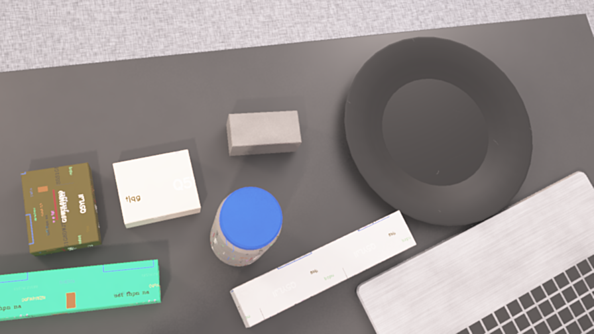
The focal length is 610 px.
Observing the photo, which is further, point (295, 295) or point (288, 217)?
point (288, 217)

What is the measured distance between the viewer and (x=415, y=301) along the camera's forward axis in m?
0.715

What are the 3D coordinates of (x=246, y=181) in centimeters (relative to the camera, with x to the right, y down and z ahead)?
(-6.1, 1.8, 72.8)

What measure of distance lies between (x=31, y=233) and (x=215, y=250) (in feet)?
0.637

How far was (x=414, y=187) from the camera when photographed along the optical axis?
2.489 ft

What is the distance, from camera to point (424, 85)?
2.642 ft

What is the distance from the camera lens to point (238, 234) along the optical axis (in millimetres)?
575

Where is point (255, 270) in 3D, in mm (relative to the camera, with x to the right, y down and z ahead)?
(-48, 119, 702)

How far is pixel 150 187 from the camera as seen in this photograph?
2.217 ft

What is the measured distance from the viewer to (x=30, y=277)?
61.8 centimetres

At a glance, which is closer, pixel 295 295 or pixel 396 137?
pixel 295 295

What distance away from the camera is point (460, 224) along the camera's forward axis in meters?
0.744

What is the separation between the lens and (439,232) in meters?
0.758

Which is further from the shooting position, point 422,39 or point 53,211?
point 422,39

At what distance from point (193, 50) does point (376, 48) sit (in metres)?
0.813

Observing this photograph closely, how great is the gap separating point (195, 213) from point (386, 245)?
22.4 cm

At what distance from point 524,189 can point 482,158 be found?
2.71 inches
